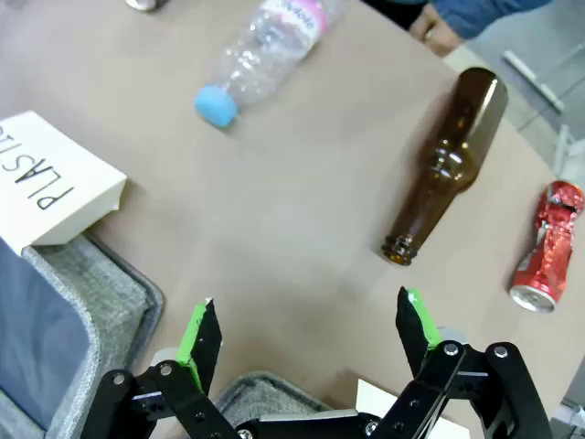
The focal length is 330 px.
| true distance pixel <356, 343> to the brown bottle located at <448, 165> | 155mm |
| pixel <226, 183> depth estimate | 254mm |
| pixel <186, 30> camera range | 264mm |
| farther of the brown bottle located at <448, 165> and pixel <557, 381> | Pixel <557, 381> |
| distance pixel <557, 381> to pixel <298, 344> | 328mm |
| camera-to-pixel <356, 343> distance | 253mm |
